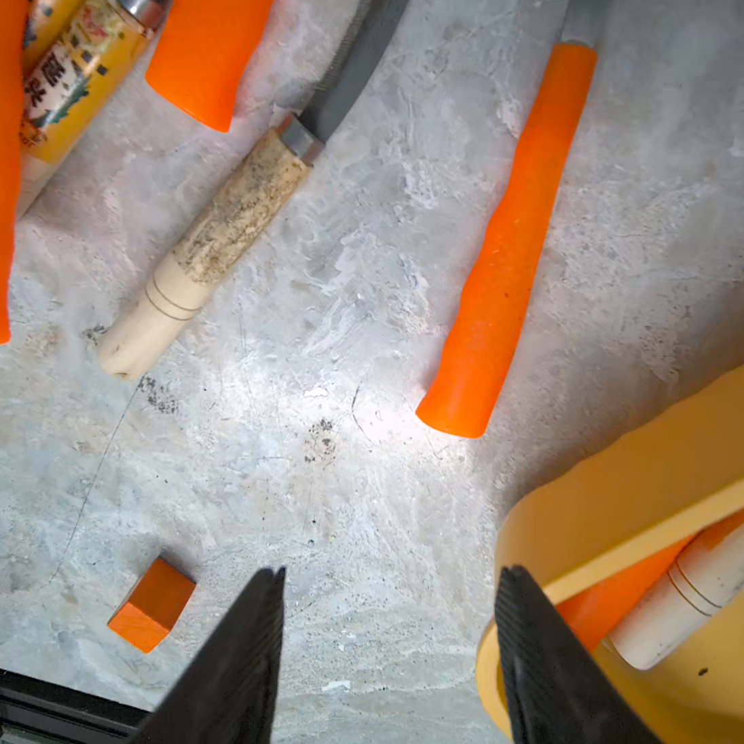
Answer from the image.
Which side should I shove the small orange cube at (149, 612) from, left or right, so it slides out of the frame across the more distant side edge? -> left
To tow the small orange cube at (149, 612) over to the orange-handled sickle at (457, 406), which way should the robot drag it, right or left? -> right
